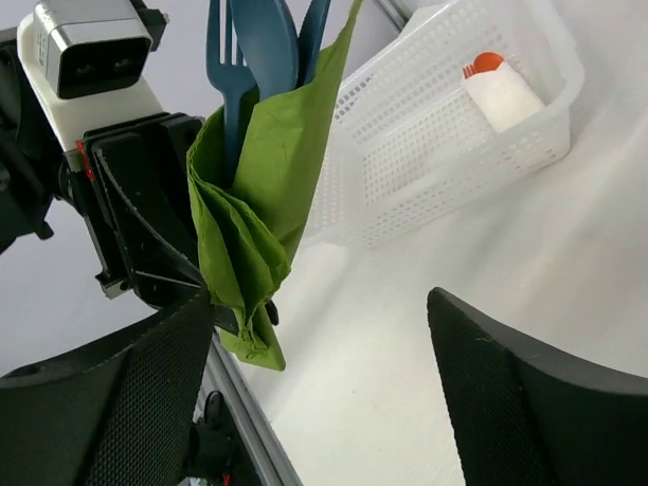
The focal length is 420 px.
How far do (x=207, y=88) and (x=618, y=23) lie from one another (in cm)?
56.6

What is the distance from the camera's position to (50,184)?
0.265 m

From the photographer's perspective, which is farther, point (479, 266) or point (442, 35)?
point (442, 35)

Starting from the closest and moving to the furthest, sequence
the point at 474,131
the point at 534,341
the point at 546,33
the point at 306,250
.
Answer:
1. the point at 534,341
2. the point at 546,33
3. the point at 474,131
4. the point at 306,250

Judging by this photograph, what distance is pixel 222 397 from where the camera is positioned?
2.078 feet

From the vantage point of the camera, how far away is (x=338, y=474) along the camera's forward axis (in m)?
0.451

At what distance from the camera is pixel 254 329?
0.192 meters

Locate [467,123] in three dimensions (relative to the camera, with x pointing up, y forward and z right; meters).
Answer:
(0.156, 0.540, 0.185)

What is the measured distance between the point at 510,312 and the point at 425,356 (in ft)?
0.325

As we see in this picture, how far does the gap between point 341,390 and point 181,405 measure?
40.7 centimetres

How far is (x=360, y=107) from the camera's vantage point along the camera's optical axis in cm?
61.8

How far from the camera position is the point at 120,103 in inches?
8.65

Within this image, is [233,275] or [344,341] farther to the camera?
[344,341]

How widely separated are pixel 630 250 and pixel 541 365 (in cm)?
34.4

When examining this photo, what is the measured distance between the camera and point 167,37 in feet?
2.068

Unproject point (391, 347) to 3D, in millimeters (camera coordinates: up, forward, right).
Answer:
(-118, 474, 75)

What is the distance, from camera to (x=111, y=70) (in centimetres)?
20.1

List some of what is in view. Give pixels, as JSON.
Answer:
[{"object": "white mesh basket", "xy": [448, 147]}, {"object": "napkin", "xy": [252, 215]}]
